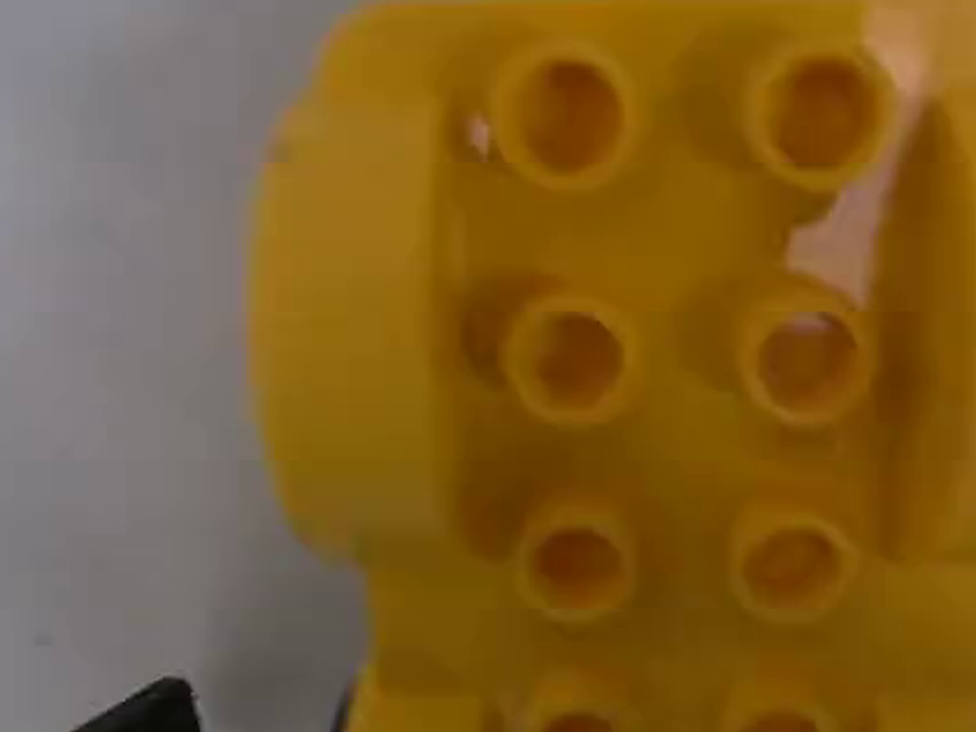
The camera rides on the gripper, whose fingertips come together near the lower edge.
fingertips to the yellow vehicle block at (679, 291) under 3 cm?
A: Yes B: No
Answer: B
